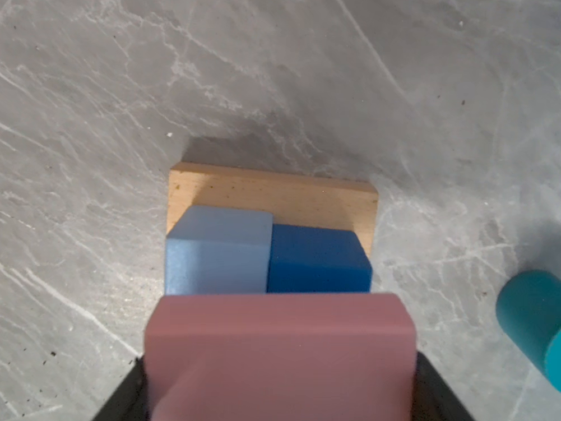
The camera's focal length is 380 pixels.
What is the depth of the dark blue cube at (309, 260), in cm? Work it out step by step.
Actual size ≈ 3.0 cm
Edges: (270, 258), (370, 264)
Size in pixels = √((370 - 270)² + (264 - 258)²) = 100 px
Distance from the camera = focal length · actual size / size in pixels = 380 · 3.0 / 100 = 11.4 cm
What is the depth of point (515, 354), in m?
0.160
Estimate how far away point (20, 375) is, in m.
0.164
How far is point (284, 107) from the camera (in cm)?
14.3
